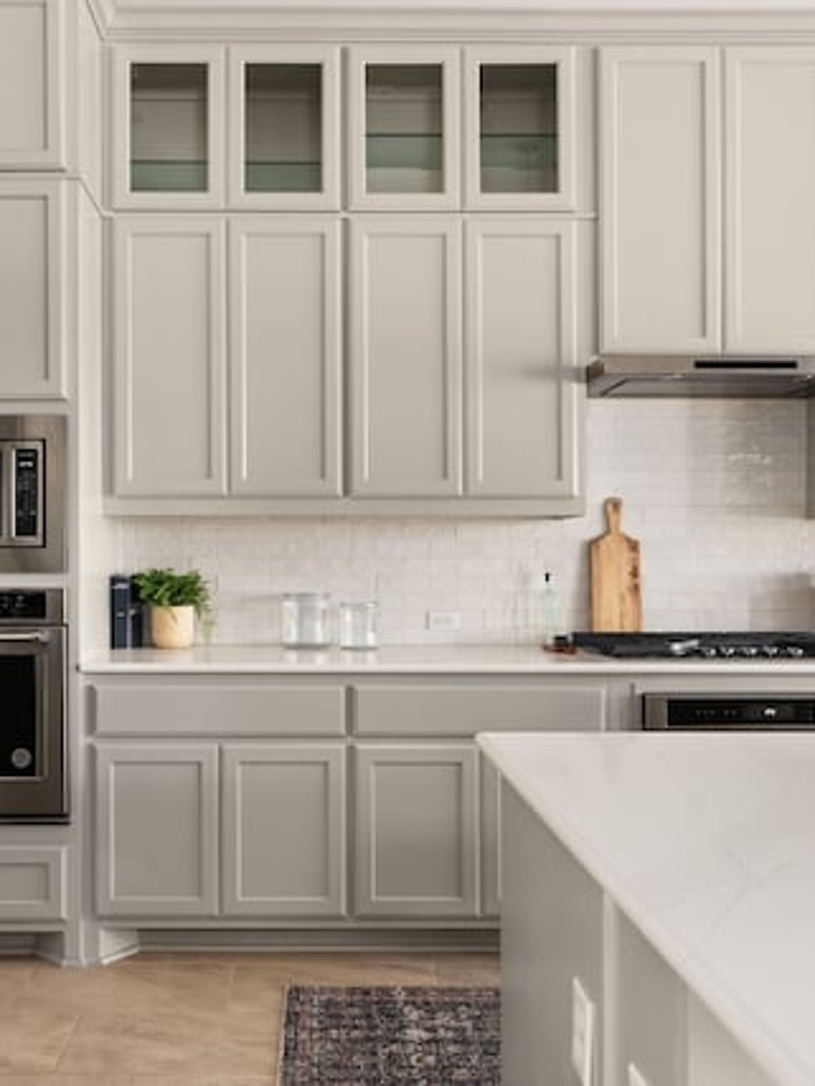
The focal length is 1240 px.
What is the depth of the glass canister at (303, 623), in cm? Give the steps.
Edges: (306, 592), (306, 648)
True size ≈ 19.6 cm
Size in pixels = 648 − 592 = 56 px
Distance from the camera = focal length × true size ÷ size in pixels = 1240 × 19.6 ÷ 56 = 434.0 cm
